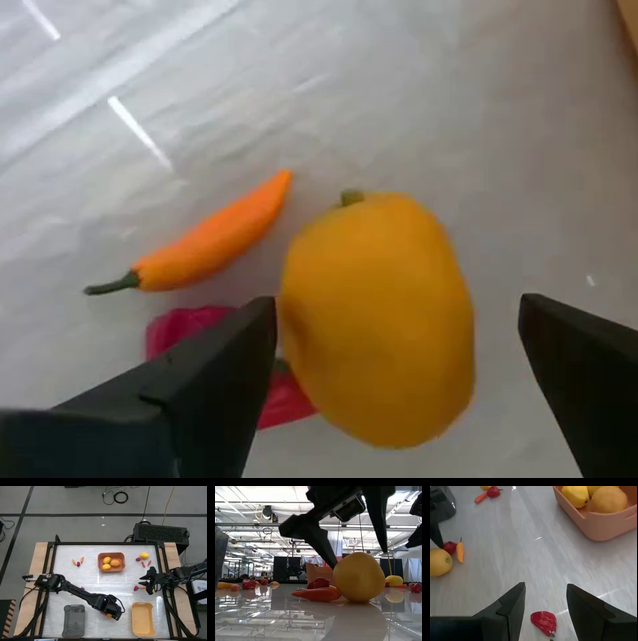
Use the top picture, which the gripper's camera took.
**Question:** Report the distance the orange carrot stick @ (198,245) lies ahead of the fingertips along the gripper's heading.
**Answer:** 0.019m.

**Question:** How far across, left or right, is the orange carrot stick @ (198,245) from the jaws?
**Answer:** 0.055m left.

**Question:** What is the current distance between the fingertips and the yellow lemon-like fruit @ (379,319)?
**Answer:** 0.016m.

